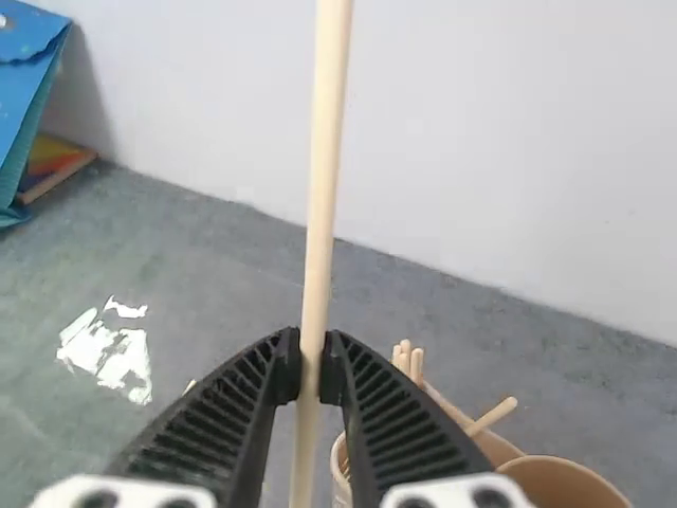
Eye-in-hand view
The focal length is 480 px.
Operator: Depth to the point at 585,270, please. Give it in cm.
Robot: roughly 52.0 centimetres
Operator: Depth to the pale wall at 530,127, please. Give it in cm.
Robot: roughly 44.1 centimetres
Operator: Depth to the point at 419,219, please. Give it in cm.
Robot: roughly 55.3 centimetres
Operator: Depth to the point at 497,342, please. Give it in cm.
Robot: roughly 48.9 centimetres
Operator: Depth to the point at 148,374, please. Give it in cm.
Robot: roughly 44.2 centimetres
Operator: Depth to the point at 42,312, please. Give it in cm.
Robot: roughly 48.4 centimetres
